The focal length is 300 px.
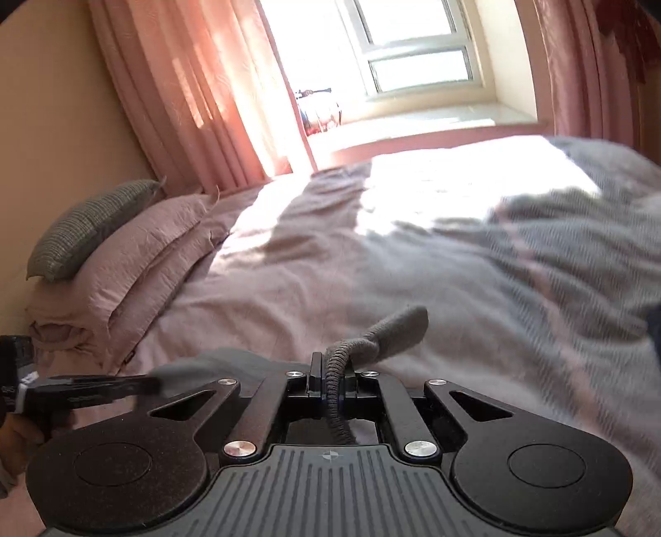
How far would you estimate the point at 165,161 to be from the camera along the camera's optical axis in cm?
142.1

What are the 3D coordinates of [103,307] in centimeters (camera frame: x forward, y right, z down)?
(44.6, -40.1, 3.9)

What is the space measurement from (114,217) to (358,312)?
596mm

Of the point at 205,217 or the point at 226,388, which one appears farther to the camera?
the point at 205,217

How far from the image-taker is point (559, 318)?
0.950ft

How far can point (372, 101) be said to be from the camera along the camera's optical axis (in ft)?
5.924

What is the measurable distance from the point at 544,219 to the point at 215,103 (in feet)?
4.707

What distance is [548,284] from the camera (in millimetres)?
330

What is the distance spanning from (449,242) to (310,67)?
6.093 ft

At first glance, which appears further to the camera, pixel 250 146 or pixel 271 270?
pixel 250 146

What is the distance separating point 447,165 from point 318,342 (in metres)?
0.557

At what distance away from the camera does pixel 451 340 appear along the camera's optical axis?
0.327 m

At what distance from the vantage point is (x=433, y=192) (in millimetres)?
606

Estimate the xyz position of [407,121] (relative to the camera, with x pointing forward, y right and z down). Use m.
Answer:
(1.552, 0.454, -0.939)

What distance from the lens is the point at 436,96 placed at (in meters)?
1.725

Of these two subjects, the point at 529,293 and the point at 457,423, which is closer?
the point at 457,423

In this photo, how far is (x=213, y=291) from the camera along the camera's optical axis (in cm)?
57.2

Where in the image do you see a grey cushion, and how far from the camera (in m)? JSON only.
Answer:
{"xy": [87, 226], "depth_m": 0.528}
